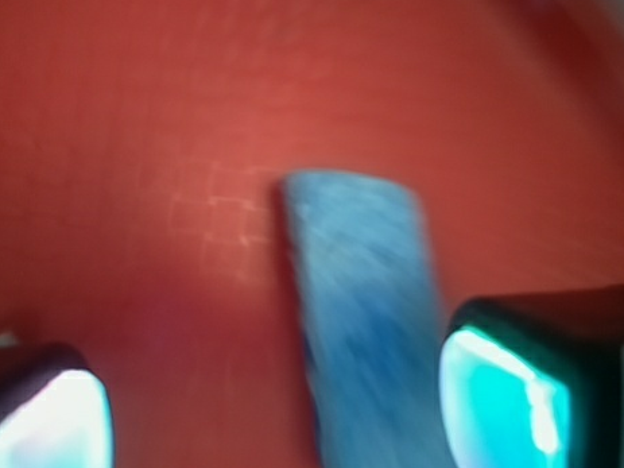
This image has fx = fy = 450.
1. In this picture, how far from the camera is the sponge near [367, 343] (m)?
0.110
2. checking depth order, point [16, 258] or point [452, 193] nearer the camera?
point [16, 258]
3. Give me the depth of point [236, 348]. I need it in m.
0.105
